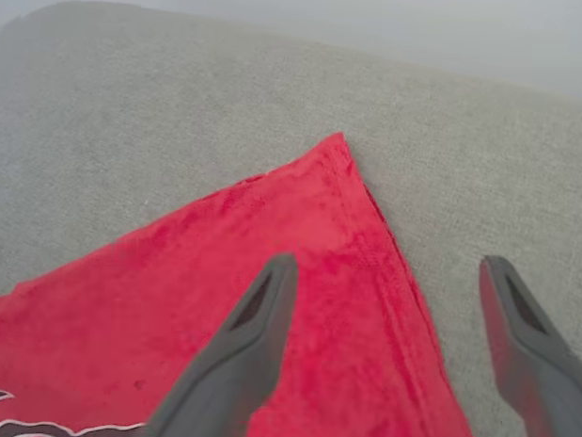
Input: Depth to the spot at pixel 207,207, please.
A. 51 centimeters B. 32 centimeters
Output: B
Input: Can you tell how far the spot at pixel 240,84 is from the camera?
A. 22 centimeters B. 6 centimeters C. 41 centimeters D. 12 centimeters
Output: C
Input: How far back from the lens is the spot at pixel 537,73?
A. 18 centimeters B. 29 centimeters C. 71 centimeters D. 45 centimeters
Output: D
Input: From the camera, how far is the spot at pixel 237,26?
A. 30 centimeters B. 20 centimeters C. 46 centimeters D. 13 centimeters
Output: C
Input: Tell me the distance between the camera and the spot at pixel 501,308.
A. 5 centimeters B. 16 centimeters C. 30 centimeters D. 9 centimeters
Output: D
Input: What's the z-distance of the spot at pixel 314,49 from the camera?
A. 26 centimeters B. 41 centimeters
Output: B
